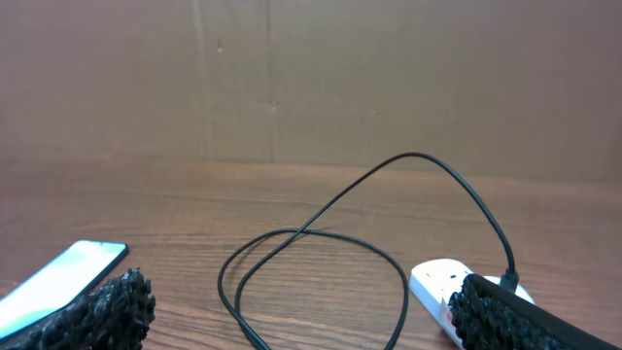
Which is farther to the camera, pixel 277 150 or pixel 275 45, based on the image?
pixel 277 150

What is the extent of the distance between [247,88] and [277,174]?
0.576 ft

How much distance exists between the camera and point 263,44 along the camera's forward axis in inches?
22.51

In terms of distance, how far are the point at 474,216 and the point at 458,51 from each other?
0.273 metres

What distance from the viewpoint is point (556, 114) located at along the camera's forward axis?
1.748 ft

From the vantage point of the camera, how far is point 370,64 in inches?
21.81

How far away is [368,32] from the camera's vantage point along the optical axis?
535 millimetres

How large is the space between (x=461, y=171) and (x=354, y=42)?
0.313m

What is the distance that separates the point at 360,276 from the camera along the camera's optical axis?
0.357 meters

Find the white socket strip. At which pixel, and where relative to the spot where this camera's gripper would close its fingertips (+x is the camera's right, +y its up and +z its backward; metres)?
[438, 286], offset (0.128, -0.075, -0.212)

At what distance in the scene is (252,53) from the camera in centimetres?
58.2

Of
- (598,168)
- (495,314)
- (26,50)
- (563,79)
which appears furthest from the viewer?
(26,50)

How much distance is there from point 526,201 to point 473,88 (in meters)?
0.206

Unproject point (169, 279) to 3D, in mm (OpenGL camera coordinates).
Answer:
(-157, -120, -356)

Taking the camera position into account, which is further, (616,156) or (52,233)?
(616,156)

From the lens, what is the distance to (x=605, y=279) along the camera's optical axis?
0.348 metres

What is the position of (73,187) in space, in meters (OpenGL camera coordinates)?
(-0.427, -0.024, -0.568)

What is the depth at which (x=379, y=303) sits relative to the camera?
1.056ft
